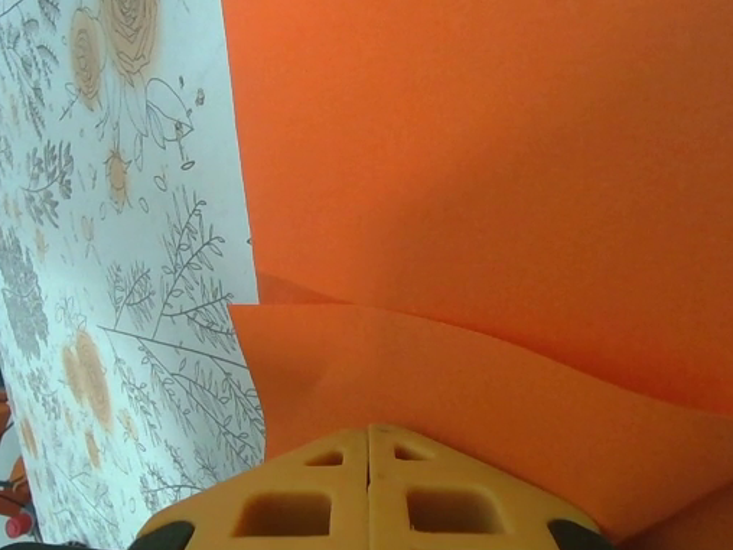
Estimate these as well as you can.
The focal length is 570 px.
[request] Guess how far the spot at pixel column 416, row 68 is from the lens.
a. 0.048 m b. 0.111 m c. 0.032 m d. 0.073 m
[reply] d
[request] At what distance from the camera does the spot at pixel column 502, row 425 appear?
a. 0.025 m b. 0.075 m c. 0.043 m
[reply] b
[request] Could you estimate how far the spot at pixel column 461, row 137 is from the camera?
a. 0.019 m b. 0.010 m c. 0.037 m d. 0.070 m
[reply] d
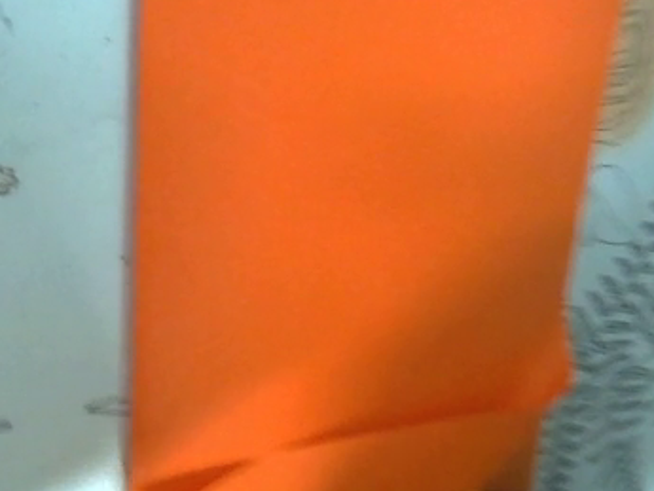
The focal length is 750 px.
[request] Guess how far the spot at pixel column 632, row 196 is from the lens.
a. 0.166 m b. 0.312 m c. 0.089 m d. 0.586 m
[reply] a
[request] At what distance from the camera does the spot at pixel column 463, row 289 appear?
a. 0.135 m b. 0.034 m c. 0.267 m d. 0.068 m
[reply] a
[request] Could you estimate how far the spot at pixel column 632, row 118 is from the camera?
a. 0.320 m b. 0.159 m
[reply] b
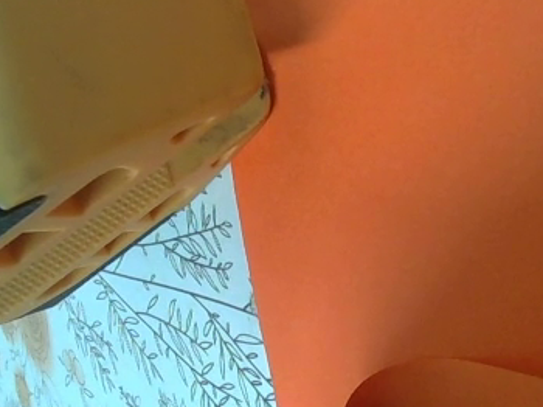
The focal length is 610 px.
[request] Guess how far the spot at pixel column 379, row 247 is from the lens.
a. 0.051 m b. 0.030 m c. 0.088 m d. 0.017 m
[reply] c
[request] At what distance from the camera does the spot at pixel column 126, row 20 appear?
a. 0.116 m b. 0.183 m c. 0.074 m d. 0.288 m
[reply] c
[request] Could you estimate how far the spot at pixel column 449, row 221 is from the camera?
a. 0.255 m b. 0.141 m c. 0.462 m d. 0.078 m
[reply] d
